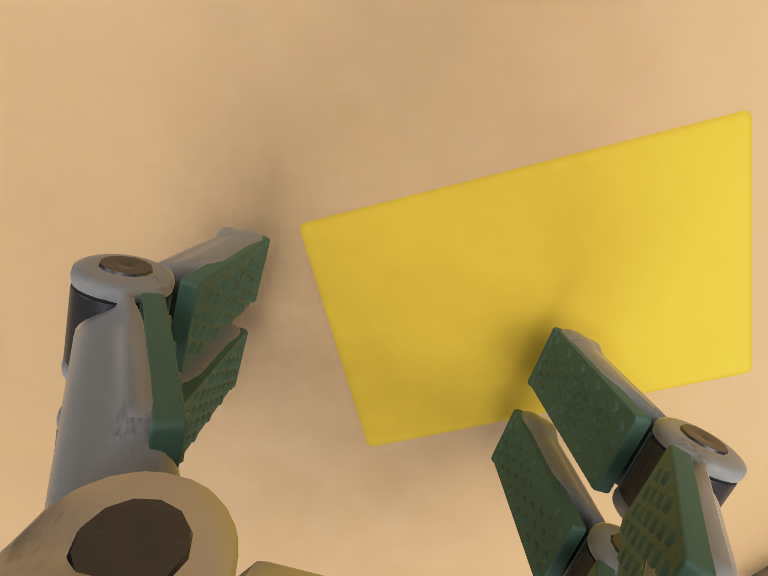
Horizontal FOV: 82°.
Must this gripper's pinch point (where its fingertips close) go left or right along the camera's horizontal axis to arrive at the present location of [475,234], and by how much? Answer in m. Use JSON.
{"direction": "right", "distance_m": 0.027}

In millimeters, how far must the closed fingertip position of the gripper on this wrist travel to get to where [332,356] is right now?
34

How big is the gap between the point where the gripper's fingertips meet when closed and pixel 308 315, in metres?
0.038

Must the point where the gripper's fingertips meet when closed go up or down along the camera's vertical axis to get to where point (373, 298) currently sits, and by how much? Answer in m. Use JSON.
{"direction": "up", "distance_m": 0.021}

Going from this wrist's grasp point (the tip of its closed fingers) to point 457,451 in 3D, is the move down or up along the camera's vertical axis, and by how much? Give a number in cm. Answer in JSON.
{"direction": "down", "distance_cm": 3.7}

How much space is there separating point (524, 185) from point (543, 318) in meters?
0.045

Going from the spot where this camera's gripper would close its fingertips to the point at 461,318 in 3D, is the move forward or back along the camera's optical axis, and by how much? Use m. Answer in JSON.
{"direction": "forward", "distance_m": 0.020}

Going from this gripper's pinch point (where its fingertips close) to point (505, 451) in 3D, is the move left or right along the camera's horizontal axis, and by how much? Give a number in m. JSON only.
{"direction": "right", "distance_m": 0.037}

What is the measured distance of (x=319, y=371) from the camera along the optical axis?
0.512 feet

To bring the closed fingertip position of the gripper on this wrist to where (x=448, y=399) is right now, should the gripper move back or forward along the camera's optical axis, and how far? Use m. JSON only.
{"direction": "forward", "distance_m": 0.030}

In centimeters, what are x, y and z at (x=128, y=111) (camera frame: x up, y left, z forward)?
(5.3, 7.6, 13.1)

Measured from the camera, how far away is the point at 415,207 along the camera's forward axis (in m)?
0.136

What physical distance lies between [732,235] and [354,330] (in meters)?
0.123

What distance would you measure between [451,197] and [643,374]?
3.60 inches

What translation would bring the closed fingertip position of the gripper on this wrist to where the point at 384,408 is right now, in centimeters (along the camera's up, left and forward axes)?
(-1.9, 0.1, 3.2)

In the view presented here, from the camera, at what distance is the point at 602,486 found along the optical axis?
94 mm

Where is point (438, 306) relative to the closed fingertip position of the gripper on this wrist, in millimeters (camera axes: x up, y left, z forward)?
(18, -17, 19)

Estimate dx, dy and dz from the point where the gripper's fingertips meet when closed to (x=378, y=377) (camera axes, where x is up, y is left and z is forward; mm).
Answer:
(-7, 3, 28)

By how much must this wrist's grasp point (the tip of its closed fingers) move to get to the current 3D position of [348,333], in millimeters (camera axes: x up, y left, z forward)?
(9, 14, 23)

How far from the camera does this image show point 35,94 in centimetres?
13.0
